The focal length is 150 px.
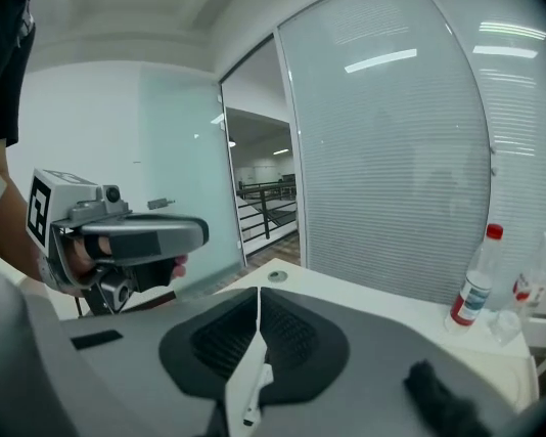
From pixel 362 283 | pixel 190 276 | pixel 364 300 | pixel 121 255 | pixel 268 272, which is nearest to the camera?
pixel 121 255

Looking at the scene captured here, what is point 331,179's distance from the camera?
93.9 cm

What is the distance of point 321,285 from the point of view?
44.3 cm

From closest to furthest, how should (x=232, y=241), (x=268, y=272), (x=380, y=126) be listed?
1. (x=268, y=272)
2. (x=380, y=126)
3. (x=232, y=241)

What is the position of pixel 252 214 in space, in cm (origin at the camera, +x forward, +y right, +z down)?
(241.2, -33.0, -6.4)

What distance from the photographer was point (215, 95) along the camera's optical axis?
138.7 centimetres

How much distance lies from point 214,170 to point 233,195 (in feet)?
1.219

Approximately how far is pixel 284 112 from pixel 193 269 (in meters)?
2.859

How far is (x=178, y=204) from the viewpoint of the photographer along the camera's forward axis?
1294mm

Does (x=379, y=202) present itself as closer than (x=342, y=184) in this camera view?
Yes

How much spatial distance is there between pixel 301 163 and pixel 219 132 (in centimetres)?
107.1

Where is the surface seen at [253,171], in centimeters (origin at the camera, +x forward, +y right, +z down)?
(363.4, -47.8, -115.1)

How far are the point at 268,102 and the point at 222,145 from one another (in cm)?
136.0

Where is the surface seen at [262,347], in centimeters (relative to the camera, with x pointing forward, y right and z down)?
(26.8, -1.7, 26.8)

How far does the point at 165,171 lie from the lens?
116.8 centimetres

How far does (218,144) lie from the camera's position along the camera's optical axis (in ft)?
4.976

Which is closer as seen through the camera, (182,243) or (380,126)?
(182,243)

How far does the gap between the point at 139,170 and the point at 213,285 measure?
4.650ft

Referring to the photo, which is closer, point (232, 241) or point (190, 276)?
point (190, 276)

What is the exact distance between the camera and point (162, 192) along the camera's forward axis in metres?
1.174

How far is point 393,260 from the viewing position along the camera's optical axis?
79.1 centimetres

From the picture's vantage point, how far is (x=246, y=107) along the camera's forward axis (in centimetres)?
191.4

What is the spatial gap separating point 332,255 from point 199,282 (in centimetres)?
137.2
